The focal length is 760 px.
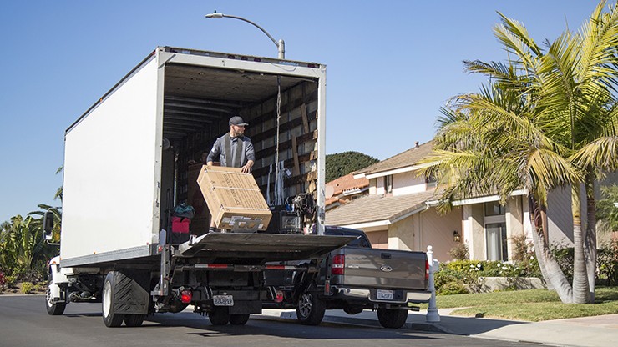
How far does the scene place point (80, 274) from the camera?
53.8 ft

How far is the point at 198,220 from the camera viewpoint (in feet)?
46.3

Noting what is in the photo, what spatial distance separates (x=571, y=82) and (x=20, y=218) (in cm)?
3576

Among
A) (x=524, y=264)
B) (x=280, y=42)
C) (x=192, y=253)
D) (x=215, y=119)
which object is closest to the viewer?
(x=192, y=253)

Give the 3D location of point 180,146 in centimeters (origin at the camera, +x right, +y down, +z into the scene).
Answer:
(-302, -64, 1784)

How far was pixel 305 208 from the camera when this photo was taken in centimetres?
1212

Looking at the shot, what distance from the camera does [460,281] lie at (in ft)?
80.9

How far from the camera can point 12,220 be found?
45250mm

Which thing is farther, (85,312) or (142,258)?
(85,312)

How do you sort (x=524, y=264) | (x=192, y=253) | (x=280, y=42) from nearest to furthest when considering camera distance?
(x=192, y=253), (x=280, y=42), (x=524, y=264)

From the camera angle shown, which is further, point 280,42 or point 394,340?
point 280,42

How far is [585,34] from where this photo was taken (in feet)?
56.8

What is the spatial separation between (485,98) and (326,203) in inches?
1036

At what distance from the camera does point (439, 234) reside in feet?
105

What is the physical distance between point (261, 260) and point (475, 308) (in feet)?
24.5

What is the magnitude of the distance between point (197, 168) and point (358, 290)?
4416 millimetres

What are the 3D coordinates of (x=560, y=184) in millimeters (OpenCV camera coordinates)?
(6149, 275, 18484)

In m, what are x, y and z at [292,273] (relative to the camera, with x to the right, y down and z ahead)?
(-0.30, 1.86, 14.09)

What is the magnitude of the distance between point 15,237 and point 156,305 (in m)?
32.1

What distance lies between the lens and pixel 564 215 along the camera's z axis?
28.2m

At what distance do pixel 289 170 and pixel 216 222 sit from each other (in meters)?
2.88

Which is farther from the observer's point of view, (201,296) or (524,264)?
(524,264)

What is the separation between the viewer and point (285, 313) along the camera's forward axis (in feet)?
58.2
